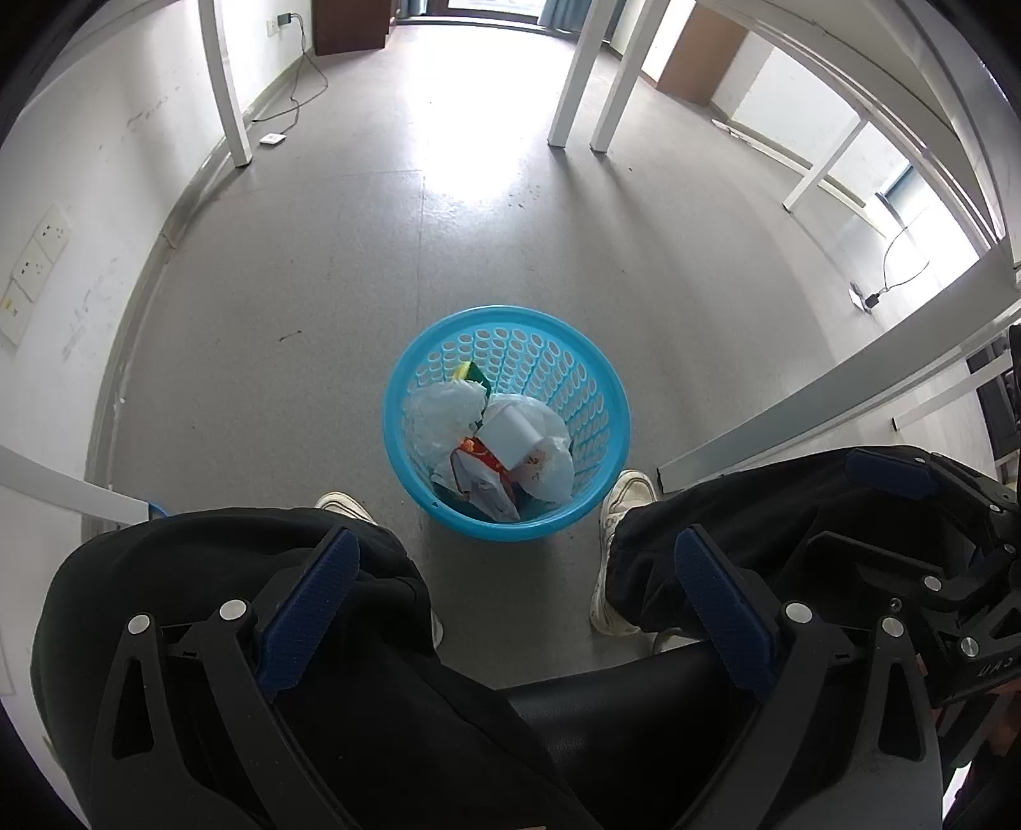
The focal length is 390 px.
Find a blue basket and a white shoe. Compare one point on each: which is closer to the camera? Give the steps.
Blue basket: at (529, 352), depth ≈ 52.4 cm
White shoe: at (632, 491), depth ≈ 62.8 cm
Depths: 52.4 < 62.8
Closer to the camera: blue basket
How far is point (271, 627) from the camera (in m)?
0.06
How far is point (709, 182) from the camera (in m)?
1.18
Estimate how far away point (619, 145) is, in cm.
113.3
